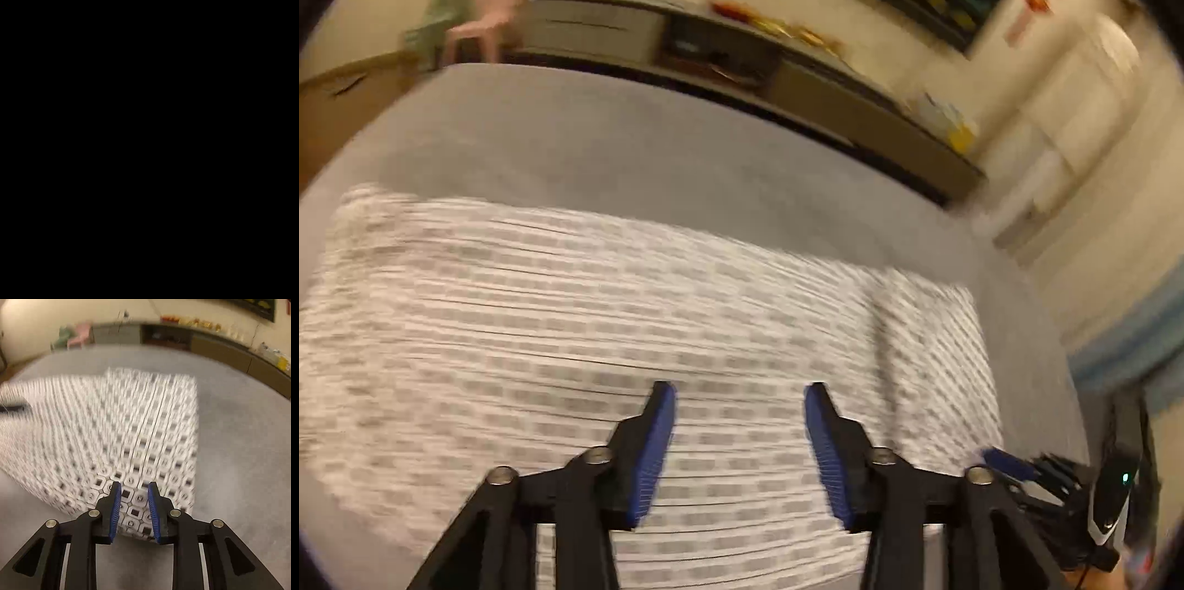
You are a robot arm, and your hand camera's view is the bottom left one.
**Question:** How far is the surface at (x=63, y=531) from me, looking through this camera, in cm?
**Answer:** 5.8 centimeters

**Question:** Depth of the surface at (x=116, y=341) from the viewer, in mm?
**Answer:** 1255 millimeters

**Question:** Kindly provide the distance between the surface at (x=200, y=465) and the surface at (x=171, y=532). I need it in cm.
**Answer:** 17.1 centimeters

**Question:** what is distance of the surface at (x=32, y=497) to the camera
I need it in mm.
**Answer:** 181 millimeters

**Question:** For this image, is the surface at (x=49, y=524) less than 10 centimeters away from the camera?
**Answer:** yes

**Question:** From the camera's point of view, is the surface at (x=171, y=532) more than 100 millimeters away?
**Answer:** no

